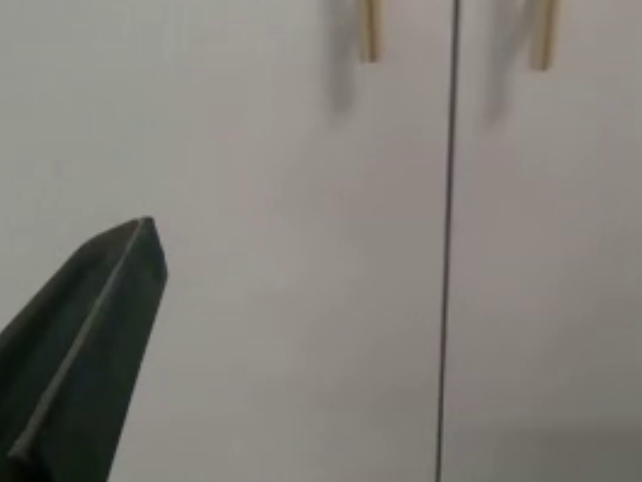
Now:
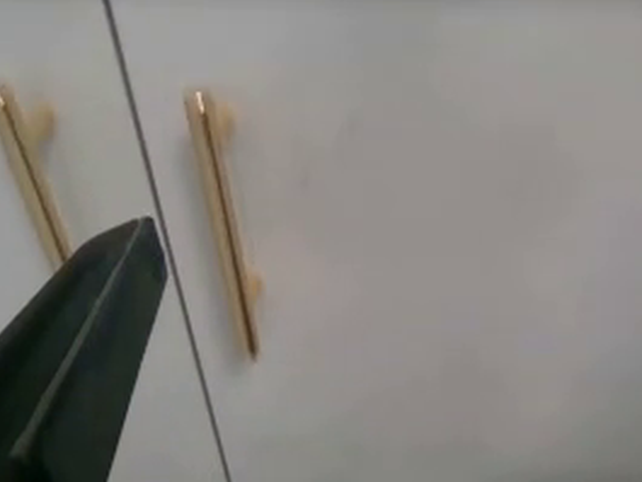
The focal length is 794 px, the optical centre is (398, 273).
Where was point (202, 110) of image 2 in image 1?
out of view
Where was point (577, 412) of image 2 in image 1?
out of view
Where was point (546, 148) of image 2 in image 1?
out of view
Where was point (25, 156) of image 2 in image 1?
out of view
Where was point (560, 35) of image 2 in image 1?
out of view
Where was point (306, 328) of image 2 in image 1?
[607, 66]
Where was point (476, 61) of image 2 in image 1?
out of view
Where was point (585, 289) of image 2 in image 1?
out of view
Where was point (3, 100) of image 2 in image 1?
out of view
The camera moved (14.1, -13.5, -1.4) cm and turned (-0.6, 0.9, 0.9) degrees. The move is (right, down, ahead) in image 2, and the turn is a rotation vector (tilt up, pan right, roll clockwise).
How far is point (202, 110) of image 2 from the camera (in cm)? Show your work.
Match in image 1: out of view, so can't triangulate
Estimated depth ≈ 30.5 cm
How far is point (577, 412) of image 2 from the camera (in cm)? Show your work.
Match in image 1: out of view, so can't triangulate
Estimated depth ≈ 44.0 cm
